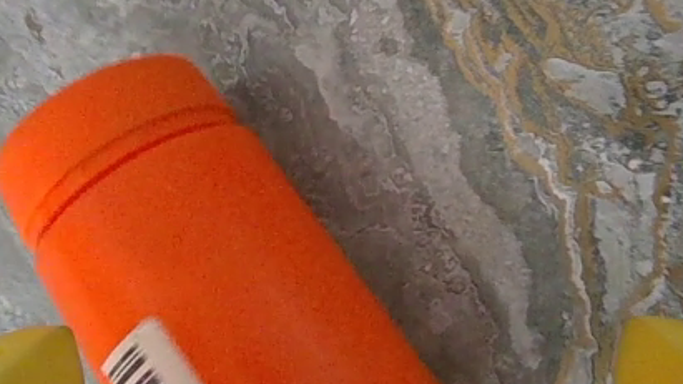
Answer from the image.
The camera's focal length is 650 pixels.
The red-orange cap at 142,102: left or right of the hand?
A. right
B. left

B

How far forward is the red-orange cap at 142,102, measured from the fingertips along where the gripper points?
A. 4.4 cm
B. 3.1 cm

A

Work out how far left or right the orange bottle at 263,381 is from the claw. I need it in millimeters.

Left 14 mm

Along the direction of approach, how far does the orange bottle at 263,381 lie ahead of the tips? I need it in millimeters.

6 mm

